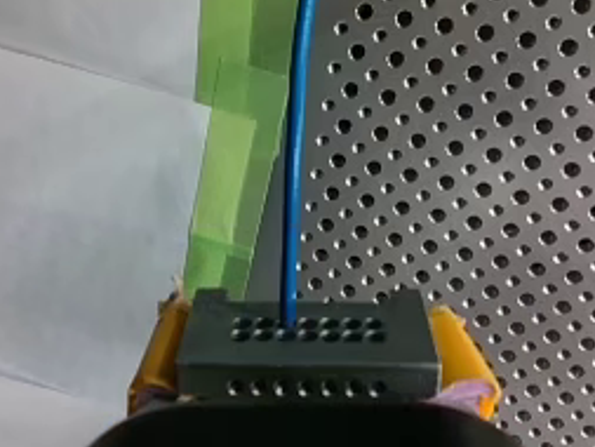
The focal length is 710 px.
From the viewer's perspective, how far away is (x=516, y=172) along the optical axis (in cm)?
37.5

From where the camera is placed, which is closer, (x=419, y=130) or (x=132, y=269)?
(x=419, y=130)

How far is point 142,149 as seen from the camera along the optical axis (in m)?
0.409

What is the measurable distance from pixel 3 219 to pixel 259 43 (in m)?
0.212

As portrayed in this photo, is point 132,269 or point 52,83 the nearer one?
point 52,83

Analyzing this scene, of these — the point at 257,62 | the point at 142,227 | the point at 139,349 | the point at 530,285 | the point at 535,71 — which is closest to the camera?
the point at 535,71

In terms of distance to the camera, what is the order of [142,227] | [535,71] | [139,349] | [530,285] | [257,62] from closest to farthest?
[535,71]
[257,62]
[530,285]
[142,227]
[139,349]

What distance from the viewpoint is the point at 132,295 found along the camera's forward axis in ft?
1.496

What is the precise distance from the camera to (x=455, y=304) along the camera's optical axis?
414 millimetres

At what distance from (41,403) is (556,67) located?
1.350 ft

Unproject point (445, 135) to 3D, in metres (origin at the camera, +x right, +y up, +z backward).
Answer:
(0.078, 0.046, -0.373)

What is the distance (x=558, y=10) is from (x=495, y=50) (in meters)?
0.033

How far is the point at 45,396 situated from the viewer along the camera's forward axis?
1.683ft

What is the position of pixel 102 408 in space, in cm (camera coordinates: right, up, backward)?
(-13.8, -13.1, -50.2)

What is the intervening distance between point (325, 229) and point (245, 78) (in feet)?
0.320

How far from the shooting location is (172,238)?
16.94 inches

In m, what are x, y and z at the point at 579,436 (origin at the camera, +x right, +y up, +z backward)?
(0.174, -0.131, -0.438)

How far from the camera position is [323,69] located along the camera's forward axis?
36.9 cm

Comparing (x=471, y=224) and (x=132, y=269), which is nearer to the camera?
(x=471, y=224)

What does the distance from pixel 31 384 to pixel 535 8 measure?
1.358 feet

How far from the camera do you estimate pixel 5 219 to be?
0.457 metres

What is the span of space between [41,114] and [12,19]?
0.053m

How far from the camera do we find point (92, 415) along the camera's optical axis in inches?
19.95
